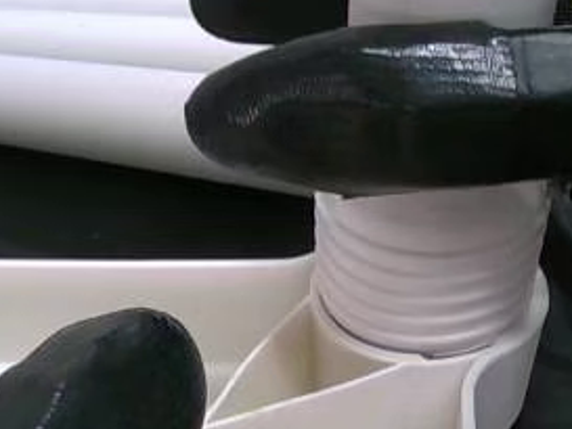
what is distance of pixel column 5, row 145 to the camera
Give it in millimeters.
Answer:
Roughly 324 mm from the viewpoint.
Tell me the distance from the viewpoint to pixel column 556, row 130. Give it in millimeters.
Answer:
Its depth is about 123 mm.
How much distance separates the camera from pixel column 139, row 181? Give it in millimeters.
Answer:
Looks like 299 mm.
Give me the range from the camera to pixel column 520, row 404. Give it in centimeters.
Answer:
Approximately 19.2 cm.
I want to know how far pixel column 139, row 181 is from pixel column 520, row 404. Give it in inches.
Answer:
6.3 in
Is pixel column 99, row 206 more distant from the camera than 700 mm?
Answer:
no
